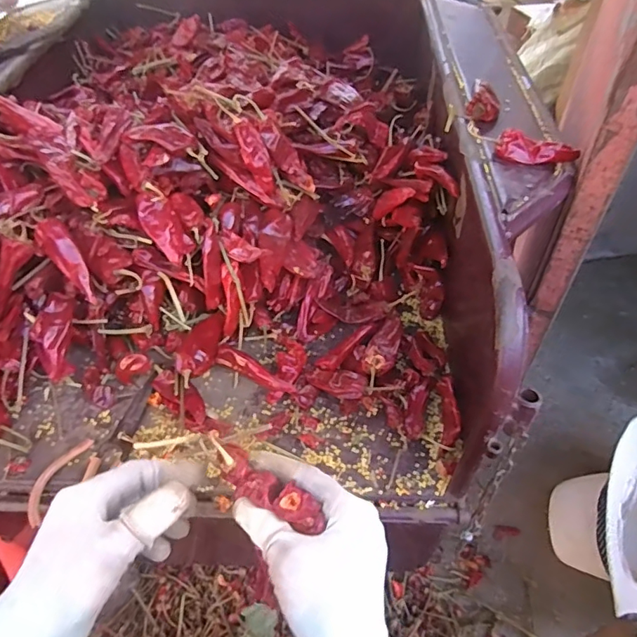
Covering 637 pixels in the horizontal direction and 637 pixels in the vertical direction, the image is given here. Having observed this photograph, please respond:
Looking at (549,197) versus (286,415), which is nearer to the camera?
(549,197)

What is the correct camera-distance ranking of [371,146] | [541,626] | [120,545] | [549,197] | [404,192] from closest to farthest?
[120,545] < [549,197] < [404,192] < [371,146] < [541,626]

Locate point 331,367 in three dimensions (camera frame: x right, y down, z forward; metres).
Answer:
(0.014, 0.055, 0.546)

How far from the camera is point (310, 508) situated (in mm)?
303

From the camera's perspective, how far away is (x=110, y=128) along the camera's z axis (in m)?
0.542

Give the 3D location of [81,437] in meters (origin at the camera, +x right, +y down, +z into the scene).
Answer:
(-0.247, 0.124, 0.518)

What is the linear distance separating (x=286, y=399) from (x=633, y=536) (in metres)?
0.626

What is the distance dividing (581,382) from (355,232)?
0.661m

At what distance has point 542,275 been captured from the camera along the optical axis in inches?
19.50

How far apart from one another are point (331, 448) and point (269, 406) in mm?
85

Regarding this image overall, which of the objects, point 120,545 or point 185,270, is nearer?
point 120,545

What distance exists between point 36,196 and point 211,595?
0.560 meters

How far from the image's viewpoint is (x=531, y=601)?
2.426ft

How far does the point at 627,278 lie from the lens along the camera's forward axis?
1.240 metres

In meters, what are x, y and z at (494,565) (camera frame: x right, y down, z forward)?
(0.282, 0.395, 0.774)

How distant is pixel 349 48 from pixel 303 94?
31.7 cm

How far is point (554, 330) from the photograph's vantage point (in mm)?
1131

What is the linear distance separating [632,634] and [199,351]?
0.450m

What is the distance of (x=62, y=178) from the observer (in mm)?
494

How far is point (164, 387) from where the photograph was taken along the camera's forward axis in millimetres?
539

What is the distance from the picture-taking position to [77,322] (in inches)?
22.27

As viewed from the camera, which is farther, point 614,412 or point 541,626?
point 614,412

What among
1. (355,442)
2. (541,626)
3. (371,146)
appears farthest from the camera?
(541,626)
